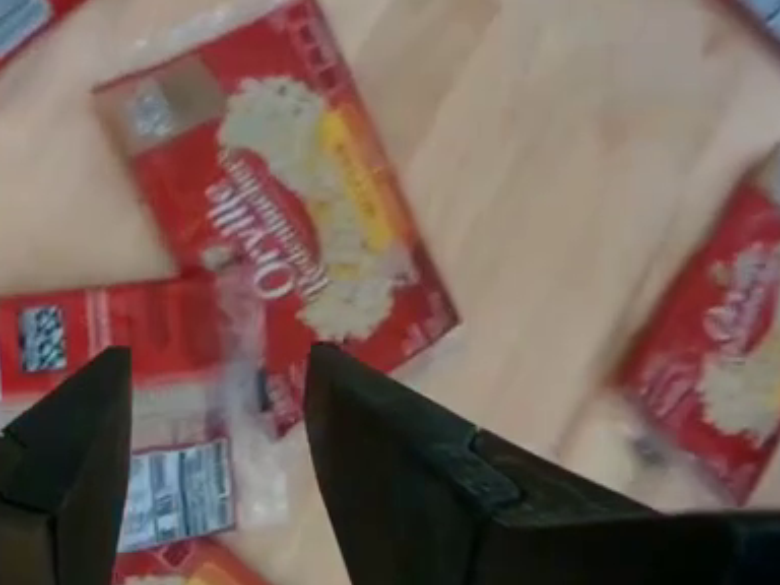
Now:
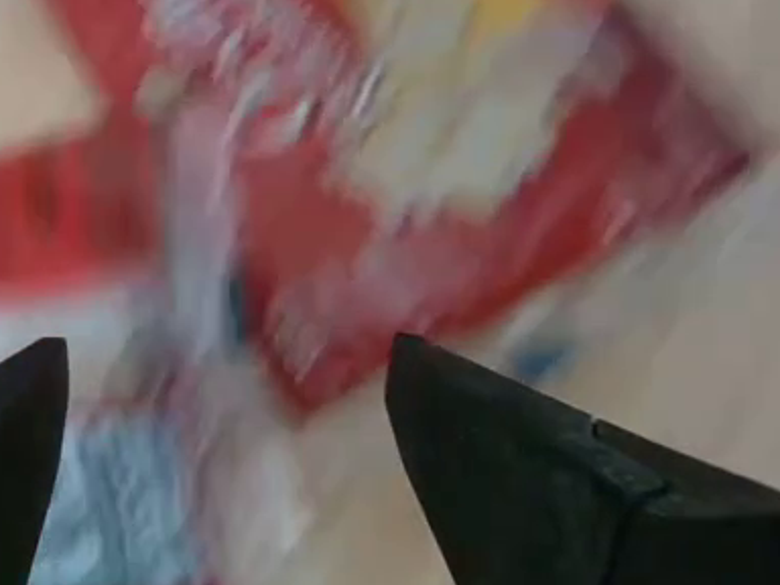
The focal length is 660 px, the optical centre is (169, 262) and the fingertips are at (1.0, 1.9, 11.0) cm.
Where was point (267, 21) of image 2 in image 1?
[274, 228]
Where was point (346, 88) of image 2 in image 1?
[310, 270]
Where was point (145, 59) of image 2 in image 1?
[209, 241]
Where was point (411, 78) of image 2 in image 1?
[339, 267]
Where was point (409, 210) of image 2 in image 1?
[333, 336]
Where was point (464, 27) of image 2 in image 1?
[363, 243]
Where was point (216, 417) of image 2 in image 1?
[242, 445]
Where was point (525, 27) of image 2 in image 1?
[387, 248]
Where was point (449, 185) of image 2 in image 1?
[350, 325]
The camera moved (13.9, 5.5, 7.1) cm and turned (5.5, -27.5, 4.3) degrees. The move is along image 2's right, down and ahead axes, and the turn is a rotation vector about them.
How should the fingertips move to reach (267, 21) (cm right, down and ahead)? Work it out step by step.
Match in image 1: (274, 228)
Lens distortion: small
Without the rotation = (274, 228) rotated by (-5.5, 27.5, -4.3) degrees = (656, 269)
Shift in x = 656 - 267 = 389 px
Pixels from centre = 656 - 169 = 487 px
Depth = (focal length * move right - pixels from centre * move ahead) / shift = (660 * 13.9 - 487 * 7.1) / 389 = (9174 - 3457.7) / 389 = 5716.3 / 389 = 14.7 cm
Right of the camera = (x - centre x) * depth / focal length = (267 - 169) * 14.7 / 660 = 2.2 cm
Down from the camera = (y - centre y) * depth / focal length = (21 - 262) * 14.7 / 660 = -5.4 cm
From the fingertips = (right, down, depth) - fingertips = (2.2, -5.4, 14.7) - (1.0, 1.9, 11.0) = (1.2, -7.3, 3.7) cm
Would the fingertips close on that exact spot? no
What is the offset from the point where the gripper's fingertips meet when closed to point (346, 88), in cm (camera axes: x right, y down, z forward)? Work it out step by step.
Match in image 1: (310, 270)
Lens distortion: small
Without the rotation = (310, 270) rotated by (-5.5, 27.5, -4.3) degrees = (720, 318)
Shift in x = 720 - 346 = 374 px
Pixels from centre = 720 - 169 = 551 px
Depth = (focal length * move right - pixels from centre * move ahead) / shift = (660 * 13.9 - 551 * 7.1) / 374 = (9174 - 3912.1) / 374 = 5261.9 / 374 = 14.1 cm
Right of the camera = (x - centre x) * depth / focal length = (346 - 169) * 14.1 / 660 = 3.8 cm
Down from the camera = (y - centre y) * depth / focal length = (88 - 262) * 14.1 / 660 = -3.7 cm
From the fingertips = (right, down, depth) - fingertips = (3.8, -3.7, 14.1) - (1.0, 1.9, 11.0) = (2.8, -5.6, 3.1) cm
Would the fingertips close on that exact spot? no
